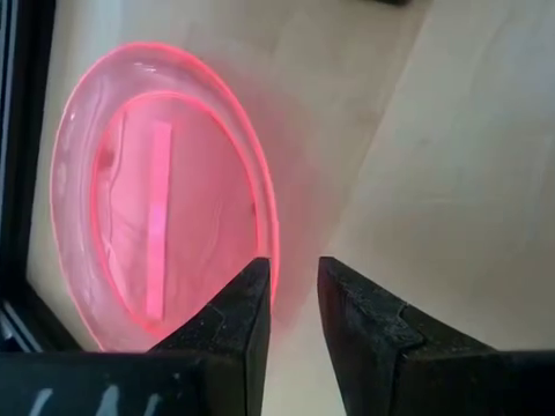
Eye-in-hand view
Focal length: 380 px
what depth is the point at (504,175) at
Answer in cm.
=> 10.5 centimetres
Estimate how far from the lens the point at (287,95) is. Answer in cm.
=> 13.8 centimetres
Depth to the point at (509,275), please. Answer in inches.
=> 4.2 inches
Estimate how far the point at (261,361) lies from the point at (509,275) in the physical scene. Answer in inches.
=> 3.0 inches
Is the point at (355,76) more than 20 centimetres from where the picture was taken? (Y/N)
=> N
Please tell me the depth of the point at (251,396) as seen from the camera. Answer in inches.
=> 2.5 inches
